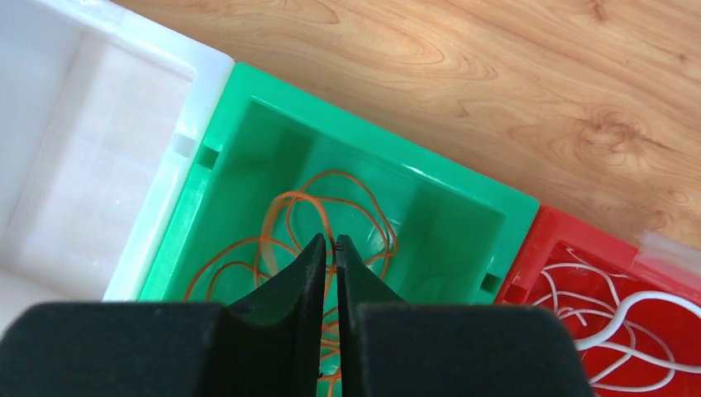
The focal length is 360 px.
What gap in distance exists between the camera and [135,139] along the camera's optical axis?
19.9 cm

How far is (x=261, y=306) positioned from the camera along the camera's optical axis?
0.251 feet

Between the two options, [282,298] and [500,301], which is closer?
[282,298]

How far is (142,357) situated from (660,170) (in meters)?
0.269

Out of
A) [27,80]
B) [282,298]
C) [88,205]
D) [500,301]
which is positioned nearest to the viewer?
[282,298]

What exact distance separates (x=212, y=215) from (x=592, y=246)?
0.465 ft

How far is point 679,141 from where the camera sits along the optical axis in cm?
20.6

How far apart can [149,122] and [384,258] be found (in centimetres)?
15.3

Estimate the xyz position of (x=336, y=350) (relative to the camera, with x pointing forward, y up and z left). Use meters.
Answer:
(0.206, -0.090, 0.007)

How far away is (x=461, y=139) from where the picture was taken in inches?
8.02

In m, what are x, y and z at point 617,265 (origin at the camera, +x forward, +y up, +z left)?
(0.130, -0.026, -0.100)

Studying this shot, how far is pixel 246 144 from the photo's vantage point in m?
0.138

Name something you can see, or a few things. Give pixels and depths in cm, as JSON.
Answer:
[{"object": "white bin", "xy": [178, 157], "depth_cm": 12.4}, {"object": "green bin", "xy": [372, 142], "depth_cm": 12.5}, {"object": "red bin", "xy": [562, 240], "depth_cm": 12.9}]

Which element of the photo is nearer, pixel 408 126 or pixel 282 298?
pixel 282 298

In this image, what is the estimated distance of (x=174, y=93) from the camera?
197mm

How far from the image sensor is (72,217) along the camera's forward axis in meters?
0.202

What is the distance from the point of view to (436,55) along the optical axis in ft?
0.653

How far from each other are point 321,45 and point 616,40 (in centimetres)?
16.7
